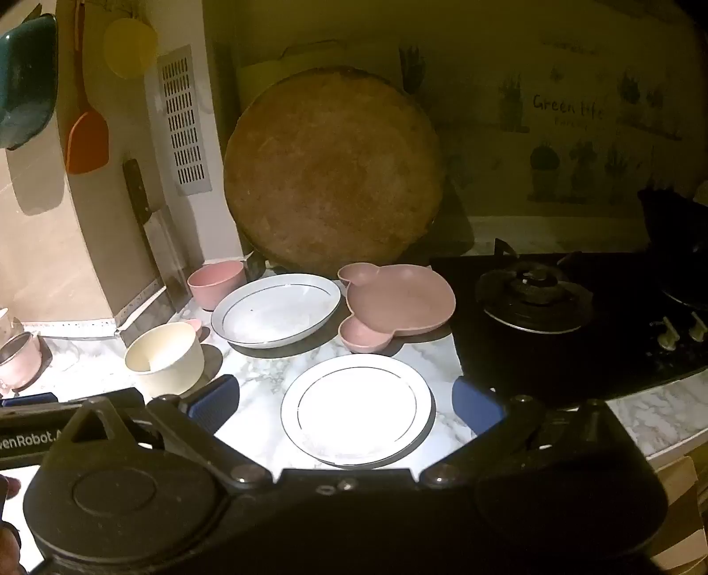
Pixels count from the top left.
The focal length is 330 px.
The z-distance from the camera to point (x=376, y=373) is thirty-seven centimetres.
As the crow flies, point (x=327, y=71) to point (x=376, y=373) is forty-four centimetres.
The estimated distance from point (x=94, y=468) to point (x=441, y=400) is thirty-three centimetres.
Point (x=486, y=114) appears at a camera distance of fifty-five centimetres.
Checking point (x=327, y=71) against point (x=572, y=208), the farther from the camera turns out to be point (x=572, y=208).
